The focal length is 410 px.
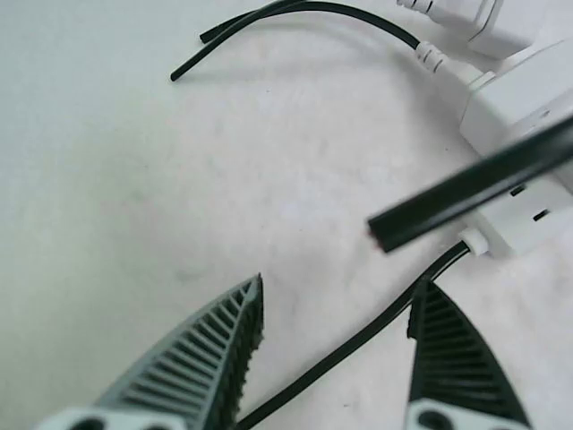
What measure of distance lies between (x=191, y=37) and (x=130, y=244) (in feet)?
0.34

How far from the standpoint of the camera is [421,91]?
0.569 feet

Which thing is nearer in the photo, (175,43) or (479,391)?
(479,391)

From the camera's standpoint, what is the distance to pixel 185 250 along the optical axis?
0.567 ft

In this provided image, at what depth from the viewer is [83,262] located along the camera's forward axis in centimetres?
17.9

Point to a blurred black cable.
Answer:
[474, 192]

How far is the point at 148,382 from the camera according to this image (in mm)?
88

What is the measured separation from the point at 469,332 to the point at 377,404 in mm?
61

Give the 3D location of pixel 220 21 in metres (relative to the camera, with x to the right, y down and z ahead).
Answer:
(-0.028, -0.092, 0.199)

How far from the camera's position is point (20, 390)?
169 millimetres

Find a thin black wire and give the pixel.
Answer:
(358,345)

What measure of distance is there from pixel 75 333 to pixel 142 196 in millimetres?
64

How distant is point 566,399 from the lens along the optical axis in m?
0.14

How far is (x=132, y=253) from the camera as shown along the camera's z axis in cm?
17.6

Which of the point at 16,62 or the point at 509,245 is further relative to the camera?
the point at 16,62

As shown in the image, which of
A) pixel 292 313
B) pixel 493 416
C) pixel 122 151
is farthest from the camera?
pixel 122 151

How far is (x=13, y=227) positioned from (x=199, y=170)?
9.1 centimetres

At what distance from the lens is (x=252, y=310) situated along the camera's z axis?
11.8 cm

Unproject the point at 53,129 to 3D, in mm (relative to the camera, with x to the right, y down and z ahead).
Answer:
(-109, -39, 199)
